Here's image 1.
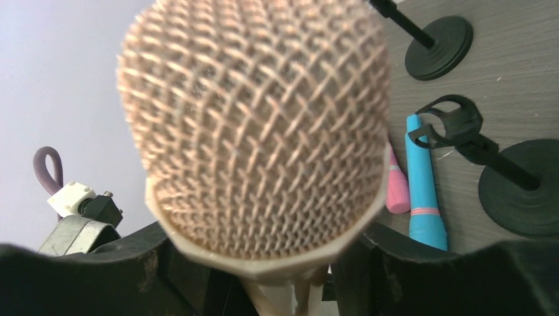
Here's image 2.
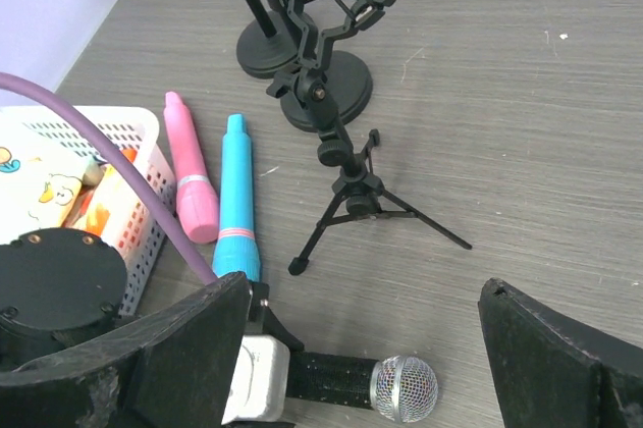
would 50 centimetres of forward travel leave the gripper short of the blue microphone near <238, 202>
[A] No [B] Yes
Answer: A
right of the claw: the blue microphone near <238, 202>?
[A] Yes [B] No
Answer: B
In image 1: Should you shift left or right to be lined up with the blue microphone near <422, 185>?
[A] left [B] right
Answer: B
